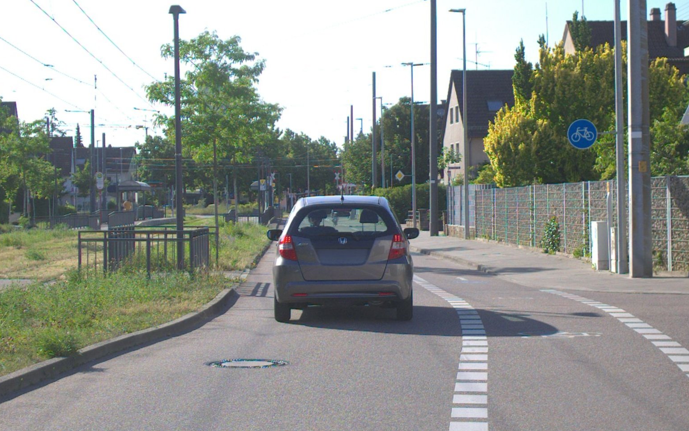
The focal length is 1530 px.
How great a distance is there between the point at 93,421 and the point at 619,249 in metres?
23.6

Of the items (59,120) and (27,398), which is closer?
(27,398)

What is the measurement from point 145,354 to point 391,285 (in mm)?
3568

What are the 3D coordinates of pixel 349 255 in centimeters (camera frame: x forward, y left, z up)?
(1736, -6, -45)

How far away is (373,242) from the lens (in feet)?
57.4

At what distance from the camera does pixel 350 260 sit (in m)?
17.1

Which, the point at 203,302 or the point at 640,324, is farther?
the point at 203,302

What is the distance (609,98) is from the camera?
5385 cm

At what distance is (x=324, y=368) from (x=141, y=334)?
308cm

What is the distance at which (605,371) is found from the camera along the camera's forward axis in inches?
521

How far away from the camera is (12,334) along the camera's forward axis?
51.9ft

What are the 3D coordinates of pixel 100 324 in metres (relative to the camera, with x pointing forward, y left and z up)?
(16.52, 2.63, -1.16)

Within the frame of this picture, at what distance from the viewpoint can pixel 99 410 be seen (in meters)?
10.9

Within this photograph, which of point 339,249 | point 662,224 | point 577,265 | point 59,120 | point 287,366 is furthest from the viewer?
point 59,120

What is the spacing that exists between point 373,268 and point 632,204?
16.9 meters

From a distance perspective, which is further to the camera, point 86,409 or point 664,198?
point 664,198

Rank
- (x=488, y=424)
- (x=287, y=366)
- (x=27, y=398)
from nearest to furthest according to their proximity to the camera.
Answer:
(x=488, y=424) → (x=27, y=398) → (x=287, y=366)

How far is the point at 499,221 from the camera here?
5527 centimetres

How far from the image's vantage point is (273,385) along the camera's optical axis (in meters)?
12.3

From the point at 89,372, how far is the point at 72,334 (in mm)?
1899

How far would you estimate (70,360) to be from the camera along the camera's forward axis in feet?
43.5

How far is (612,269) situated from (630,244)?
1.48 m

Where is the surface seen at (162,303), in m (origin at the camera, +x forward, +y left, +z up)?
(19.94, 2.37, -1.13)
